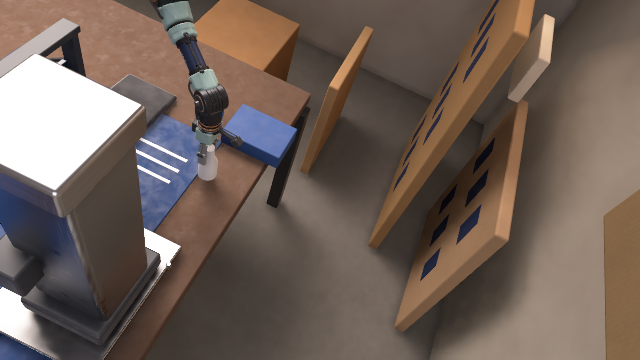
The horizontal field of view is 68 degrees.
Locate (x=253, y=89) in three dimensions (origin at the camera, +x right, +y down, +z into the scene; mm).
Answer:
(-259, -352, 1837)

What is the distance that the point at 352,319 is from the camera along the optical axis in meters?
2.181

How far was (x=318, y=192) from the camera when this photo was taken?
255.8 cm

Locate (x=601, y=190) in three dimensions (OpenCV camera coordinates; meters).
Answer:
(0.844, 0.031, 1.416)

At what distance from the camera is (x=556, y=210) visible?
163.5cm

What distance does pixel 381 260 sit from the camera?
7.888 feet

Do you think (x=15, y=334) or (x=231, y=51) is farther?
(x=231, y=51)

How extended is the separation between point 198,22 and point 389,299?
1.702m

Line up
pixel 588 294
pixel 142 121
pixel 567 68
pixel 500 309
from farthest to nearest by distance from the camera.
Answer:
1. pixel 567 68
2. pixel 500 309
3. pixel 588 294
4. pixel 142 121

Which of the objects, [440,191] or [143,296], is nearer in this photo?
[143,296]

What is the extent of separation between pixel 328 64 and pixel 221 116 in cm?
204.2

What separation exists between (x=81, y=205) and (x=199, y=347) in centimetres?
135.5

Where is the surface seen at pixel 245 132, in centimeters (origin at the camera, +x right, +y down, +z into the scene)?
(-25.6, -16.3, 162.2)

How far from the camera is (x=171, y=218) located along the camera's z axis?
143.2 cm

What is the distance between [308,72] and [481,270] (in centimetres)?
171.5

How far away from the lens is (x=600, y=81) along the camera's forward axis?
5.819 feet

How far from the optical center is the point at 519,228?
1.866 metres

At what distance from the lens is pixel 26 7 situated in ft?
5.901

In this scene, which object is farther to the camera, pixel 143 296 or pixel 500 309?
pixel 500 309

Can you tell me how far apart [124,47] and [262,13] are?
1.013 metres

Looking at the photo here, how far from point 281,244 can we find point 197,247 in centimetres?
94.5

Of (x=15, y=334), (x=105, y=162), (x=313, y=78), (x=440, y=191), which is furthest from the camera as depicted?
(x=313, y=78)

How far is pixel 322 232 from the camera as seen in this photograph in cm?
241.6
